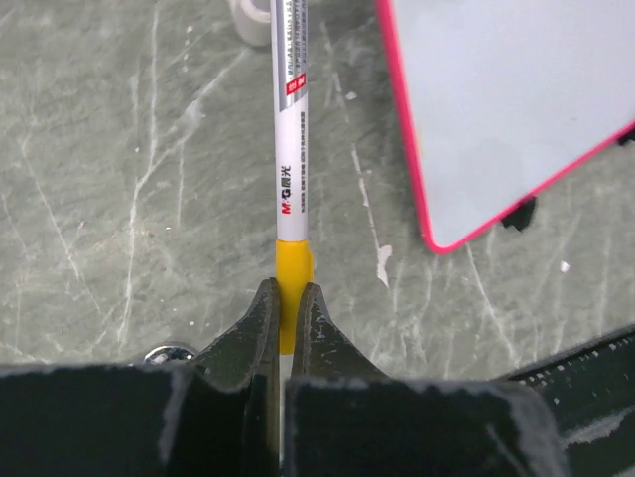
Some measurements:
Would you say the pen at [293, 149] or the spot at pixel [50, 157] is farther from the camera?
The spot at pixel [50, 157].
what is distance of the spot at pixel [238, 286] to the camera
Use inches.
12.2 in.
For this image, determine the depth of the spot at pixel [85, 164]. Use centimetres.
28.5 cm.
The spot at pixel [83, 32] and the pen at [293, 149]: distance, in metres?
0.247 m.
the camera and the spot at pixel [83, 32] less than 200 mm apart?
No.
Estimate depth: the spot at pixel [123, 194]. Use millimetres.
291 mm.
